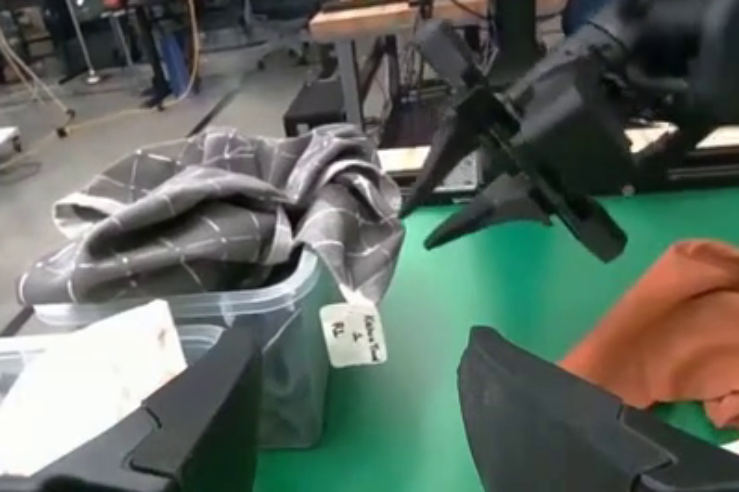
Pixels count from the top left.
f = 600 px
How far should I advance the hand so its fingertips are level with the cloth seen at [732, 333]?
Around 263 mm
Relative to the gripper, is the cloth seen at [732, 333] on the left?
Nope
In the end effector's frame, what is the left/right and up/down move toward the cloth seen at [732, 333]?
277 mm right, 131 mm down
